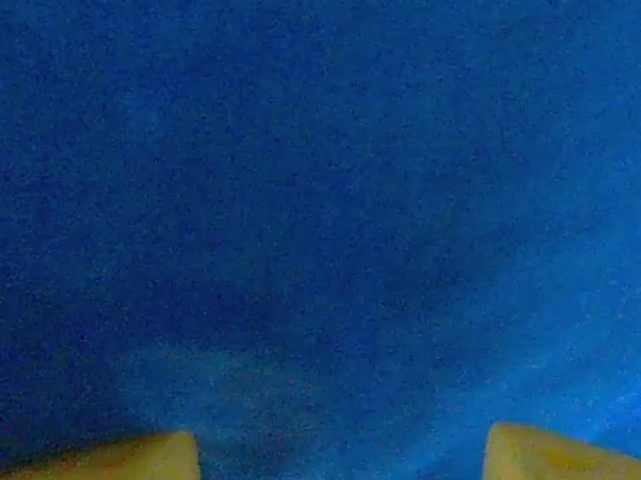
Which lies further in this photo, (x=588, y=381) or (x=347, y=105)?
(x=588, y=381)

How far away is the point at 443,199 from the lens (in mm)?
84

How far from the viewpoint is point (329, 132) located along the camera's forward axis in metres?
0.075

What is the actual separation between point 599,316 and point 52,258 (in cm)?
7.9

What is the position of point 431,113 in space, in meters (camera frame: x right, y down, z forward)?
(0.013, -0.015, 0.078)

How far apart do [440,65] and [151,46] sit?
32 millimetres

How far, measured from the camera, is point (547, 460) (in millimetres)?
77

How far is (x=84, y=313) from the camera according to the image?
0.250 feet

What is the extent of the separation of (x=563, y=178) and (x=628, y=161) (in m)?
0.010

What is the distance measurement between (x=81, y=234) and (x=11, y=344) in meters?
0.016

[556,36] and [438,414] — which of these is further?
[438,414]

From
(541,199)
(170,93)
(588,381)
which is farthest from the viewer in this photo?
(588,381)

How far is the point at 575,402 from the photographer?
0.112m

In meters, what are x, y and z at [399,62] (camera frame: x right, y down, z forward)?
(0.009, -0.020, 0.073)

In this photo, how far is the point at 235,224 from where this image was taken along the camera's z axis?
0.077 metres

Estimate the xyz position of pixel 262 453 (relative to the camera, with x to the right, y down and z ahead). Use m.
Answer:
(-0.008, 0.030, 0.095)

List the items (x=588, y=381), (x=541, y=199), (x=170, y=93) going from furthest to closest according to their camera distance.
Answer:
(x=588, y=381) → (x=541, y=199) → (x=170, y=93)

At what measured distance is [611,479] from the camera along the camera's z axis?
7.3 cm

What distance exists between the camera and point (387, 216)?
83mm

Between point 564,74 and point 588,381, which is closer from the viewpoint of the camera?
point 564,74

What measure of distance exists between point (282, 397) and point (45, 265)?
0.117ft

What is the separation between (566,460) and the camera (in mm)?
78
